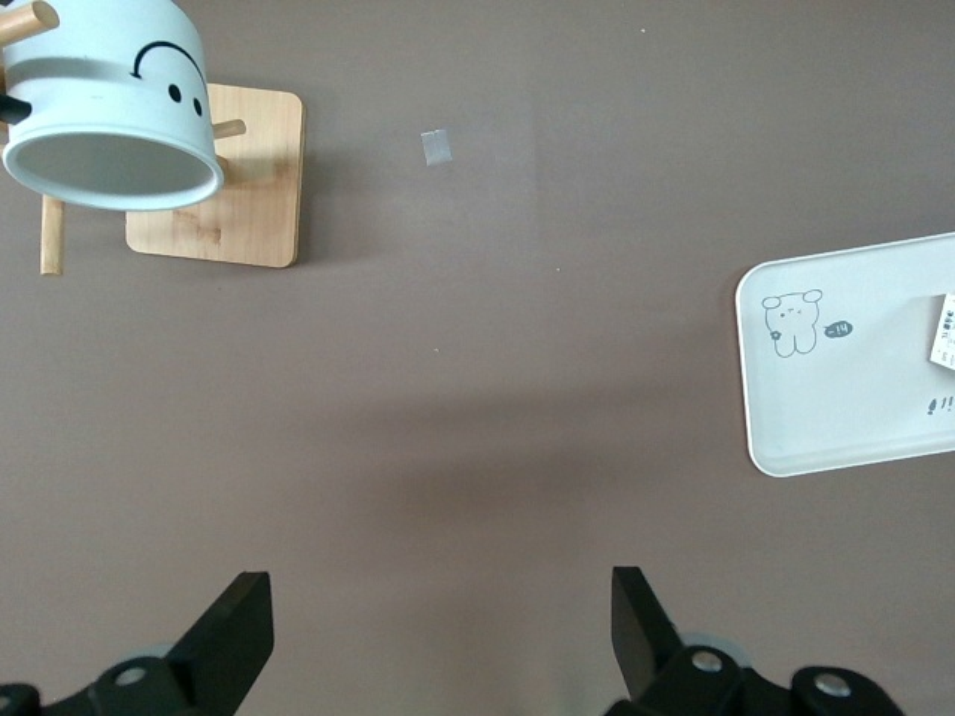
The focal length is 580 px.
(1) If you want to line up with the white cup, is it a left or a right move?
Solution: Pretty sure it's left.
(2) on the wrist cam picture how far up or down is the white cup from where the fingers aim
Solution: Estimate: 19cm up.
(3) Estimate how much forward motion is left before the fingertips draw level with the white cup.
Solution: Looks like 12cm.
